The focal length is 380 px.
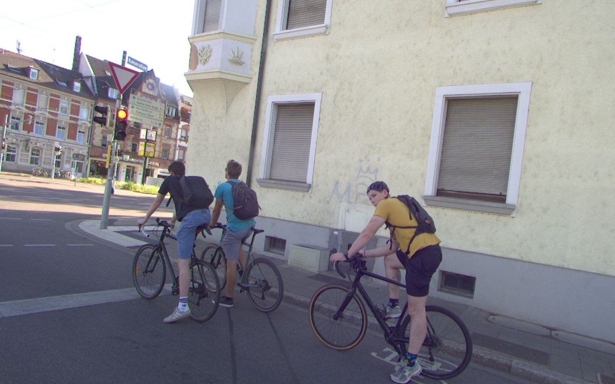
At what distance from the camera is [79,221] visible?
11.7 metres

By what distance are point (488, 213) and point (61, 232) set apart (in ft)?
31.0

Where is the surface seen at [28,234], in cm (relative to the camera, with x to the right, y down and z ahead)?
(-599, 90, 859)

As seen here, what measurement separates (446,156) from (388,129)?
3.91 feet

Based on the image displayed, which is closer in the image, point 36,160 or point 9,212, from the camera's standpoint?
point 9,212

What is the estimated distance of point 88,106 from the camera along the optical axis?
56615 millimetres

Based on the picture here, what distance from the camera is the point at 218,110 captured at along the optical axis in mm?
9989

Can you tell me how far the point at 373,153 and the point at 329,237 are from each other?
188 cm

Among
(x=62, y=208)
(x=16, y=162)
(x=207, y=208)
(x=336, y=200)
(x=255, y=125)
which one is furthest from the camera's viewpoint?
(x=16, y=162)

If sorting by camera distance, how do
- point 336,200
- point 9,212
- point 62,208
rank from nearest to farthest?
point 336,200 → point 9,212 → point 62,208

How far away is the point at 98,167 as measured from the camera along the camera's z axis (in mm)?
60342

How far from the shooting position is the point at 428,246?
3.41 metres

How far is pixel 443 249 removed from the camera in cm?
360

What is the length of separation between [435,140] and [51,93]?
59.6 m

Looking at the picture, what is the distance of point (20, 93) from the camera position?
50.3 meters

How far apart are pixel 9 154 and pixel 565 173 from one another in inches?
2380

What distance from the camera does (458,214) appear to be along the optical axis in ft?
20.9

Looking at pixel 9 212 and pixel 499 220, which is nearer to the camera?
pixel 499 220

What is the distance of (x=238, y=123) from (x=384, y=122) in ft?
12.9

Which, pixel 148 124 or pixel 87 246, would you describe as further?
pixel 148 124

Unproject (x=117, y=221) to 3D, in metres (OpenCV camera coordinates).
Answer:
(-6.01, 0.90, 12.49)

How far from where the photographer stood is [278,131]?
29.6 feet

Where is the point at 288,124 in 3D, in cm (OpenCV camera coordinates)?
(-42, -150, 886)
